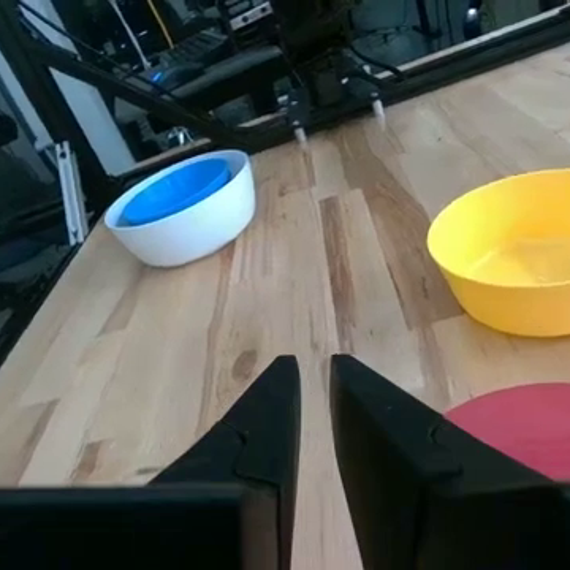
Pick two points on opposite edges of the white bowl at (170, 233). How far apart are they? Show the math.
Real span ≈ 14.6 cm
Edge pixels: (122, 244), (254, 178)
Span in pixels = √((254 − 122)² + (244 − 178)²) = 148 px
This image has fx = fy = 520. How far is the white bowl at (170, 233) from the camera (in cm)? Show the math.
Depth = focal length × real span / span in pixels = 520 × 14.6 / 148 = 51.3 cm
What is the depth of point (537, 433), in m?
0.201
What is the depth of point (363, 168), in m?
0.553
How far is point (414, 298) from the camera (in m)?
0.348
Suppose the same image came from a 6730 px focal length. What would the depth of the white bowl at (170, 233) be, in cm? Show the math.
Depth = focal length × real span / span in pixels = 6730 × 14.6 / 148 = 663.9 cm
